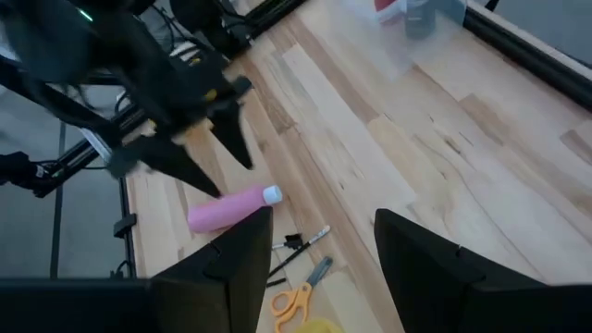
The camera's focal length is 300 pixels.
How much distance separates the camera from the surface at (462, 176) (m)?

0.40 m

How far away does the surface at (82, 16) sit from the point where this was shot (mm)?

223 mm

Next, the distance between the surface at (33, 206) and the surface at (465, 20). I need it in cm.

297 cm

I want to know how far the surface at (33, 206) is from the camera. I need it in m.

2.29 m

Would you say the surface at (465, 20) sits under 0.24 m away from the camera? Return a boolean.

False

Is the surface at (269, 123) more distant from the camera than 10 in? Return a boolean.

True

